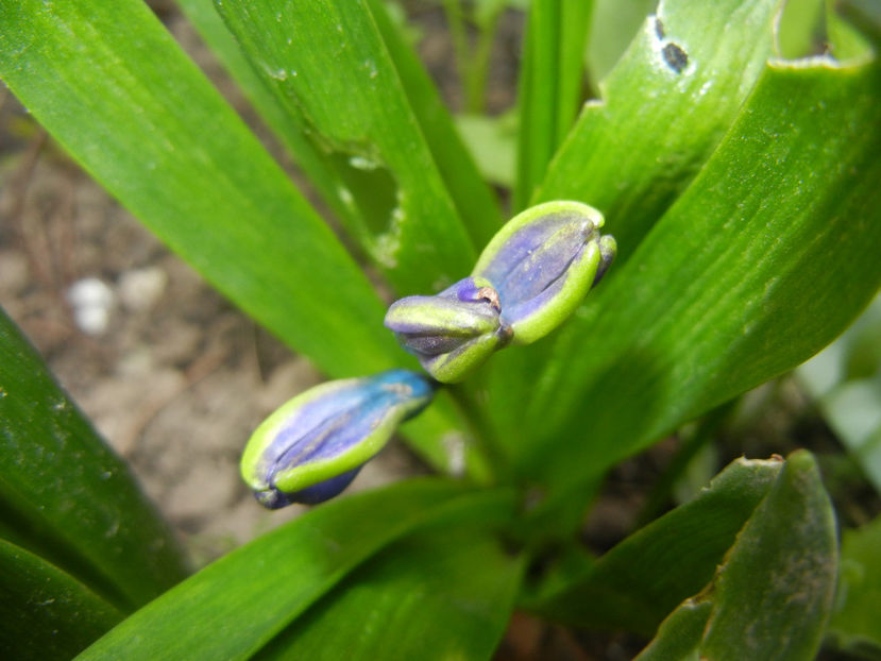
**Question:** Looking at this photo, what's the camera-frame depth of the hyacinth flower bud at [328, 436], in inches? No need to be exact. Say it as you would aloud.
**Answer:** Three inches

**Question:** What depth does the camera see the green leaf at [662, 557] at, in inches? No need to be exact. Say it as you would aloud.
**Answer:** Three inches

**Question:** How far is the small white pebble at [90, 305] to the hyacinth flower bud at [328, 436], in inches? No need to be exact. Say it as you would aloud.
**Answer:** Four inches

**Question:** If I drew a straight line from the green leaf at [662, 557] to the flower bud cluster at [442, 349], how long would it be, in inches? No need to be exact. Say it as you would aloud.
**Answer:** One inch

